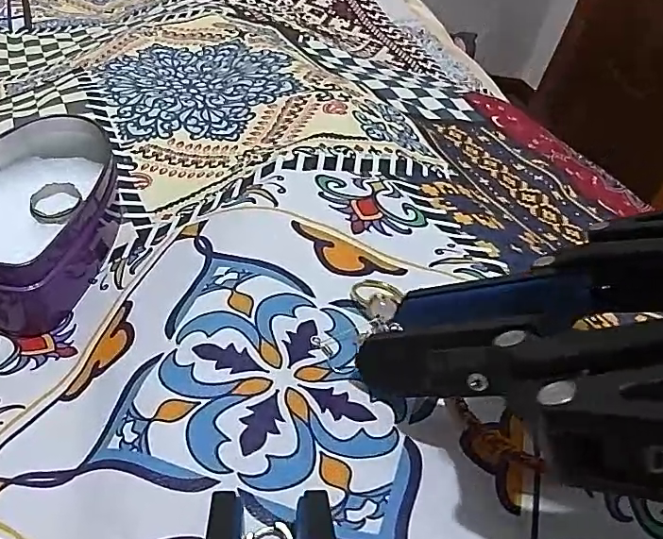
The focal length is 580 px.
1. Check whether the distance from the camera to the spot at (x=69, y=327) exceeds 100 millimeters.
yes
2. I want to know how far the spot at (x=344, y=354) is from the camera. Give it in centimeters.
17.0 centimeters
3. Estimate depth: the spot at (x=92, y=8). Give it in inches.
21.0 inches
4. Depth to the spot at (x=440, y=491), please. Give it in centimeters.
13.1 centimeters
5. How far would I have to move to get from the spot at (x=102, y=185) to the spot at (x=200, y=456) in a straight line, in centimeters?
12.8 centimeters
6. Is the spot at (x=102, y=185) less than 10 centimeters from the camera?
no
